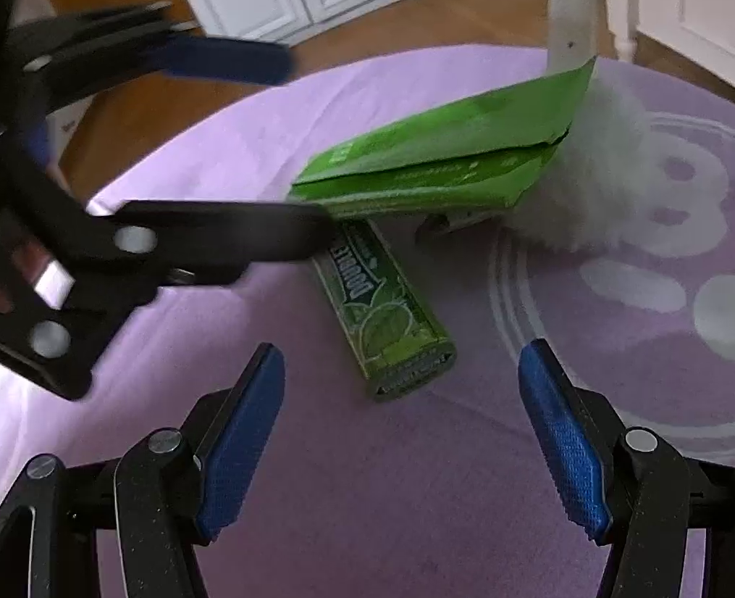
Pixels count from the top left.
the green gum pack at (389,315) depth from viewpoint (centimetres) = 15
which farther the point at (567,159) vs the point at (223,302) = point at (223,302)
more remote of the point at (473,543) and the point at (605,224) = point at (605,224)
